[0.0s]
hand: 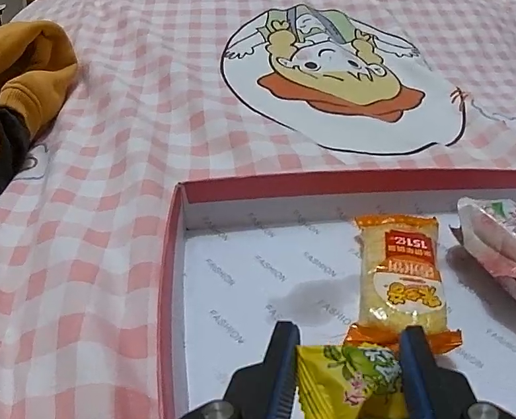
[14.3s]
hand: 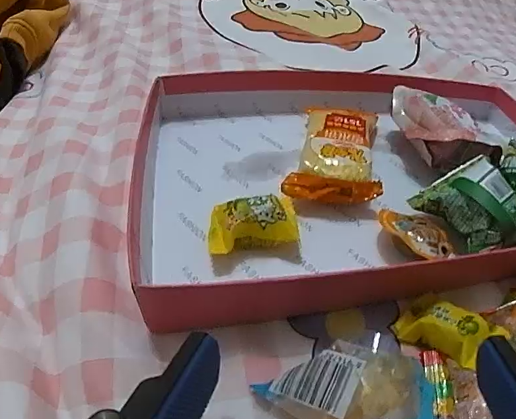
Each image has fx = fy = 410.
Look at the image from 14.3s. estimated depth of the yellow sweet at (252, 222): 18.4 cm
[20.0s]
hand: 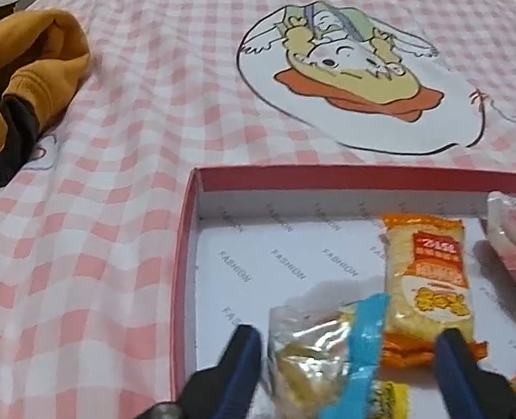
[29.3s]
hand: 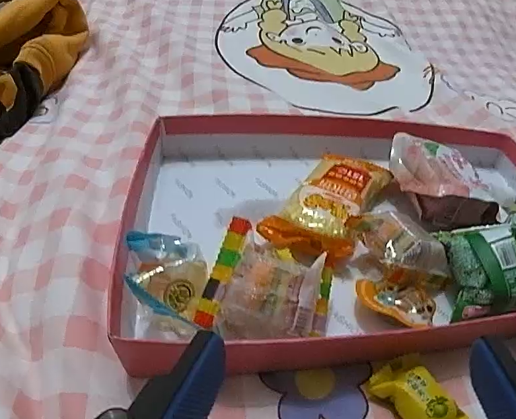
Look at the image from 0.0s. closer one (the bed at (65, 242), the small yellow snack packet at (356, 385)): the small yellow snack packet
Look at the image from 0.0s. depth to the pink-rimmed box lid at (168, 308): 16.3 cm
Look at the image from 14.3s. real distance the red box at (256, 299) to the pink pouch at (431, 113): 16.2 cm
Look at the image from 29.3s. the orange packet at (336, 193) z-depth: 22.6 cm
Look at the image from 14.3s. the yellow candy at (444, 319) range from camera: 15.0 cm
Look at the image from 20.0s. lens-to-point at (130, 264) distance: 20.3 cm
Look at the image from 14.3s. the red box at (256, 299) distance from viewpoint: 15.1 cm
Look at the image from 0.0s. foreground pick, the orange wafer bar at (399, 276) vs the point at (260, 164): the orange wafer bar at (399, 276)
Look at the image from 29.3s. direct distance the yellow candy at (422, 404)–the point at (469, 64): 54.7 cm
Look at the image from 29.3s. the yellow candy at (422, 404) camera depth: 13.8 cm
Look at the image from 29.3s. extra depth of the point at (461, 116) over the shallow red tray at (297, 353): 22.8 cm
